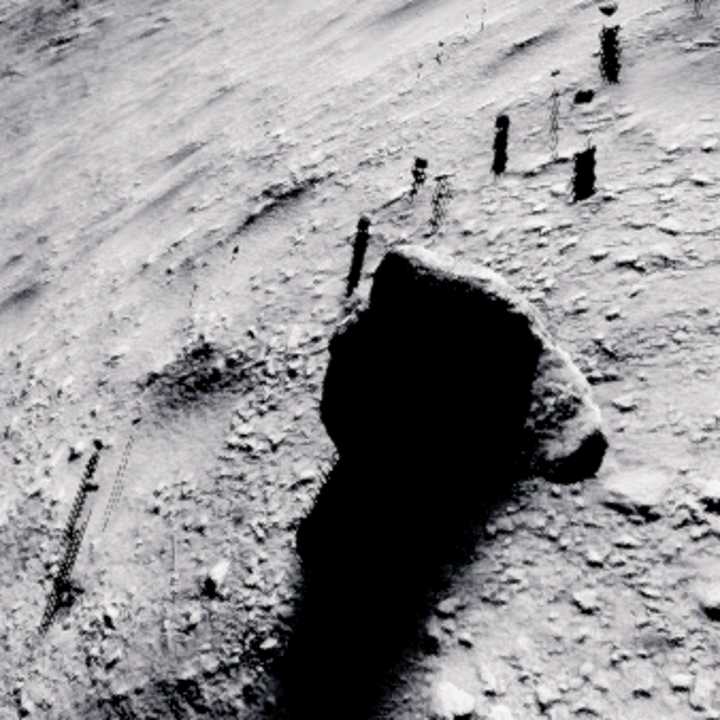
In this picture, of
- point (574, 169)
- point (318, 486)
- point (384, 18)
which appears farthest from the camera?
point (384, 18)

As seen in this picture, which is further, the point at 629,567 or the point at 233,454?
the point at 233,454

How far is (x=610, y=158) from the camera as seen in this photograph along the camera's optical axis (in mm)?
1979

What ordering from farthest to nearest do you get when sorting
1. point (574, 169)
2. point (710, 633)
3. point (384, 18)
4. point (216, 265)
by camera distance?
point (384, 18) → point (216, 265) → point (574, 169) → point (710, 633)

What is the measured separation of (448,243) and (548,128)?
1.96ft

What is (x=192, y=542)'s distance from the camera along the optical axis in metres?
1.94

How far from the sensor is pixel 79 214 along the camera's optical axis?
667cm

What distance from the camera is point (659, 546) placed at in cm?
118

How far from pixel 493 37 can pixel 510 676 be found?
3024 mm

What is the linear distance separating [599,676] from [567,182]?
4.30ft

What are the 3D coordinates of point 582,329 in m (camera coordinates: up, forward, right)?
(0.08, 1.53, 0.49)

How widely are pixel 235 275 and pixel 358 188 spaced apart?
0.65 meters

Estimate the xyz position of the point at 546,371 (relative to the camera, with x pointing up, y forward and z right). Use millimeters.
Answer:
(-11, 1464, 387)

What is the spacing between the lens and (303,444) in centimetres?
190

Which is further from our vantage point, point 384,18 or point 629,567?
point 384,18

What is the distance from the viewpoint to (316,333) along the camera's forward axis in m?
2.19

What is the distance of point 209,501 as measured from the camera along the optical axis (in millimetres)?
2000

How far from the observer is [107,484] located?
7.94 feet

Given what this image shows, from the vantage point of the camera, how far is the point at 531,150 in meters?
2.20

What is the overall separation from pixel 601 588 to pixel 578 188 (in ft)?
3.73

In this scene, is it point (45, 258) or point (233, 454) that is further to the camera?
point (45, 258)

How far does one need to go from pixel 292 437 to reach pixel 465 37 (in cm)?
272

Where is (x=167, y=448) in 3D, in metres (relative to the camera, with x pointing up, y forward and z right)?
(-0.27, 2.33, -0.64)
